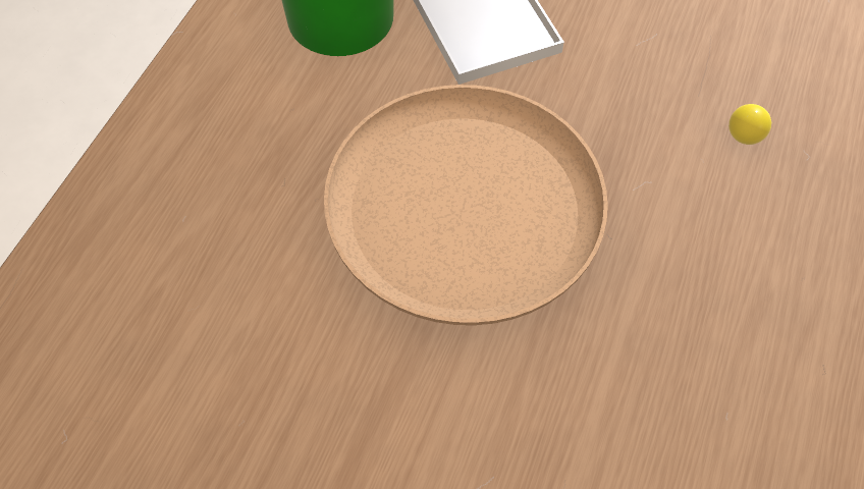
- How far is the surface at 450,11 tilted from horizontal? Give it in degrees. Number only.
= 0
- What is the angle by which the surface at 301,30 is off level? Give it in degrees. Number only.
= 87
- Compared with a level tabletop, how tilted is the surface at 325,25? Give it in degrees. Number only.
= 88
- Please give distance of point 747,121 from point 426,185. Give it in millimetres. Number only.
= 217
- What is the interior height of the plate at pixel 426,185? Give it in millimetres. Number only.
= 17
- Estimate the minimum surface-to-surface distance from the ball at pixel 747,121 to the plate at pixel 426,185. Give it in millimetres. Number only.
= 101
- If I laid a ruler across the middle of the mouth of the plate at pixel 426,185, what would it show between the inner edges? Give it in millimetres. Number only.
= 174
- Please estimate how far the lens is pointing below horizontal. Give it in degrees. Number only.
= 60
